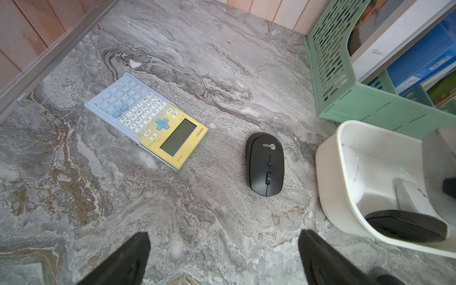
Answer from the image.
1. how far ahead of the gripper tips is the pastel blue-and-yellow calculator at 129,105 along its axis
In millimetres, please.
around 173 millimetres
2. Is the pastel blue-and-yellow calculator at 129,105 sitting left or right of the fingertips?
left
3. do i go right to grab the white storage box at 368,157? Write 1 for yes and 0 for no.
1
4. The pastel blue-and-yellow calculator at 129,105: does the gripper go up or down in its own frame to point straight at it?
up
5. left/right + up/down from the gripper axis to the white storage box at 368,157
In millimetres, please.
right by 281 millimetres and down by 72 millimetres
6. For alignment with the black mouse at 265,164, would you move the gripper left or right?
right
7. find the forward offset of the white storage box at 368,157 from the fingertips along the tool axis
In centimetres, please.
around 20.5 centimetres
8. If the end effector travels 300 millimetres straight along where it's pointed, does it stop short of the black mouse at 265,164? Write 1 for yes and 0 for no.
0
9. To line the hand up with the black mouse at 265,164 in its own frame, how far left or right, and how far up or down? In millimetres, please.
right by 60 millimetres and down by 40 millimetres
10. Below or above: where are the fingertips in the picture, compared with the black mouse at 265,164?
below
